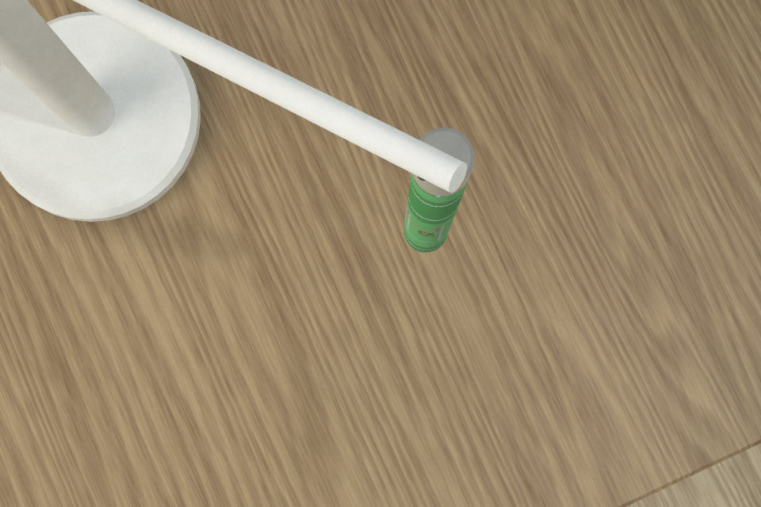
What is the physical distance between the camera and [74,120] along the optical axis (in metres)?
0.566

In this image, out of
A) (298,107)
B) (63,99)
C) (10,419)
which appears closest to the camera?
(298,107)

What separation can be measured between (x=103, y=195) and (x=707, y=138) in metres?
0.300

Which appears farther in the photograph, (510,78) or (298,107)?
(510,78)

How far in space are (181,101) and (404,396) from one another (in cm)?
18.1

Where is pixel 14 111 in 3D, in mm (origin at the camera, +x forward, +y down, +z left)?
(600, -70, 179)

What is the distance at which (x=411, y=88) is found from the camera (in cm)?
61.6

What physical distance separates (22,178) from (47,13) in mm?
89

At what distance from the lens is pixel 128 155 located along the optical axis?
59.8 cm

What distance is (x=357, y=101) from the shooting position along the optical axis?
61.5cm

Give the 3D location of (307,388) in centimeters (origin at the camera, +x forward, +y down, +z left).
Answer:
(59.7, 6.6, 3.5)

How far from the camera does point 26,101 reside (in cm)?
60.1

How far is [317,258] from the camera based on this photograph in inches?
23.83

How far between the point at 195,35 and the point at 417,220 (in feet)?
0.279

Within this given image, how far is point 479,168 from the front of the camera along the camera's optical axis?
2.005 ft

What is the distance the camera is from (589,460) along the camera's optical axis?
59.3cm

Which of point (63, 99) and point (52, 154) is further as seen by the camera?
point (52, 154)
